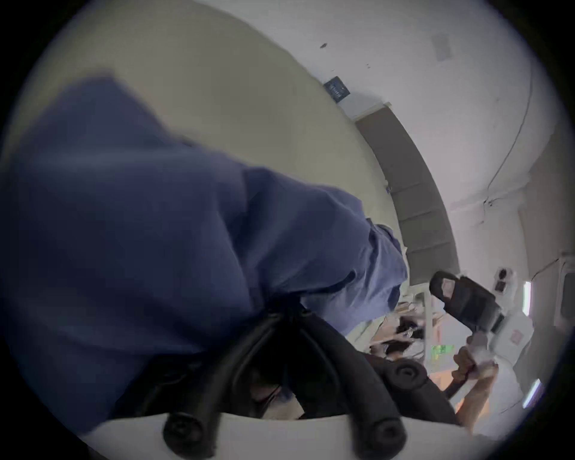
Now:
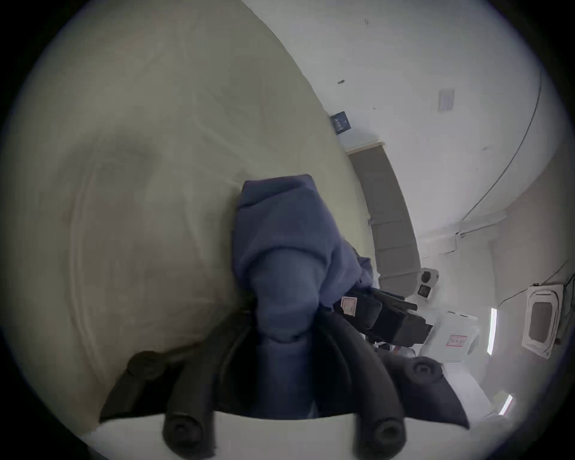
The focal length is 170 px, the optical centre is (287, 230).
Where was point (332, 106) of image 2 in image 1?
[322, 73]
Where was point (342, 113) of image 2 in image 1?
[336, 78]
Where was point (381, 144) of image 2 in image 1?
[387, 105]
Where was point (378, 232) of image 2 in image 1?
[400, 200]
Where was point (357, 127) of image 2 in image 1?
[356, 91]
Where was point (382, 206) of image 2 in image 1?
[400, 170]
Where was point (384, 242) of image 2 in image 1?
[408, 210]
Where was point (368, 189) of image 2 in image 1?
[381, 153]
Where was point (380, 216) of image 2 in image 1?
[400, 181]
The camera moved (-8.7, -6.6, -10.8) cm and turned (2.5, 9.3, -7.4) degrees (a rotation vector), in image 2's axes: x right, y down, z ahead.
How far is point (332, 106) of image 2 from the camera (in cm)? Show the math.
Match in image 1: (322, 73)
Lens distortion: too large to triangulate
Estimated depth ≈ 87.5 cm
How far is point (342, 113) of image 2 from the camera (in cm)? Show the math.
Match in image 1: (336, 78)
Lens distortion: too large to triangulate
Estimated depth ≈ 92.0 cm
